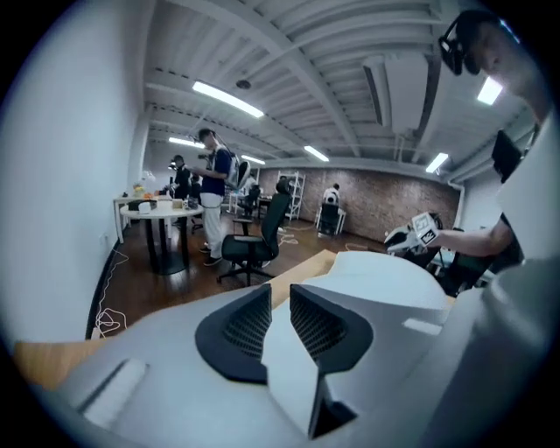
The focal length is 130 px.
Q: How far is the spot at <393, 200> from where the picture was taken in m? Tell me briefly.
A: The depth is 3.51 meters.
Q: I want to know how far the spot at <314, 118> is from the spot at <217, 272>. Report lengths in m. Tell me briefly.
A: Just about 3.79 meters.
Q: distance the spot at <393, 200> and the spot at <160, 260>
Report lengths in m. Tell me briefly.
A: approx 5.88 meters
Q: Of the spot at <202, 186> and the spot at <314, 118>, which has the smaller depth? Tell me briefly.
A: The closer one is the spot at <202, 186>.
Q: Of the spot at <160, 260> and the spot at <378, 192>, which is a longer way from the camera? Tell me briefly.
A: It would be the spot at <378, 192>.
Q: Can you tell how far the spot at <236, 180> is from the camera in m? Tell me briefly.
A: 1.60 meters.
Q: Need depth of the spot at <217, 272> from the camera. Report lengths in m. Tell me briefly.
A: The camera is 1.49 meters from the spot at <217, 272>.
